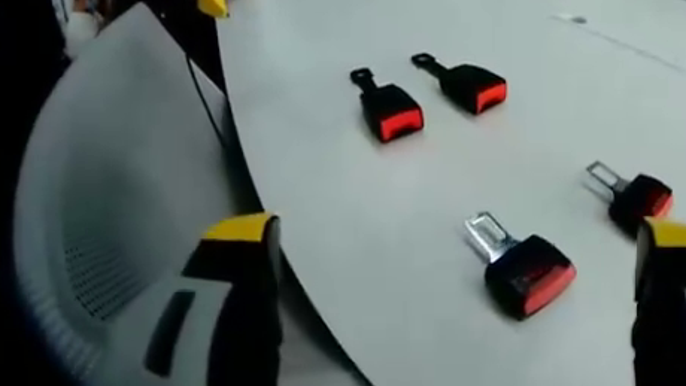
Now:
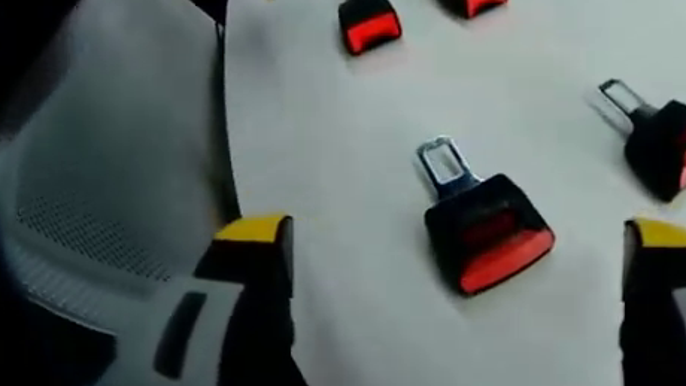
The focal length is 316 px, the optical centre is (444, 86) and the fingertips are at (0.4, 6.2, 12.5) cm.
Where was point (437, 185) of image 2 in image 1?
[484, 247]
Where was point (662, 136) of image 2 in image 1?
[634, 199]
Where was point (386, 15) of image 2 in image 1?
[413, 111]
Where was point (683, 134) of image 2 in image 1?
[649, 196]
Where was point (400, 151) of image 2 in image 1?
[445, 224]
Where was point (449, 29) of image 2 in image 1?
[460, 122]
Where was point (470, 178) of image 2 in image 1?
[511, 239]
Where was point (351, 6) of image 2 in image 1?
[373, 97]
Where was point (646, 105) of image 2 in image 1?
[621, 179]
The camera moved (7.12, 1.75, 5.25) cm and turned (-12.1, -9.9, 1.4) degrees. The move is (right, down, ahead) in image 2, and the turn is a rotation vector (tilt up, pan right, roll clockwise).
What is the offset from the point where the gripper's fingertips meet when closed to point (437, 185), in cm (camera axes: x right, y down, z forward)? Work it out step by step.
Match in image 1: (484, 247)
Lens distortion: large, but it has little effect on this depth
With the camera's turn undone = (484, 247) rotated by (12.1, 9.9, -1.4) degrees = (539, 173)
Shift in x = 539 − 437 = 102 px
Pixels from centre = 539 − 444 = 95 px
Depth = (focal length × move right − pixels from centre × move ahead) ÷ shift = (316 × 7.12 − 95 × 5.25) ÷ 102 = (2249.92 − 498.75) ÷ 102 = 1751.17 ÷ 102 = 17.2 cm
Right of the camera ≈ -0.4 cm
Down from the camera ≈ 5.6 cm
From the fingertips = (right, down, depth) − fingertips = (-0.4, 5.6, 17.2) − (0.4, 6.2, 12.5) = (-0.8, -0.6, 4.7) cm
Would closing now pinch that exact spot? no
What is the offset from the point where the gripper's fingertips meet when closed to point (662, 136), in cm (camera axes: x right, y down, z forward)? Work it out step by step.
Match in image 1: (634, 199)
Lens distortion: too large to triangulate
Depth by eye ≈ 13.9 cm
Right of the camera ≈ 11.8 cm
Down from the camera ≈ 2.7 cm
From the fingertips = (right, down, depth) − fingertips = (11.8, 2.7, 13.9) − (0.4, 6.2, 12.5) = (11.4, -3.5, 1.4) cm
Would closing now pinch that exact spot? no
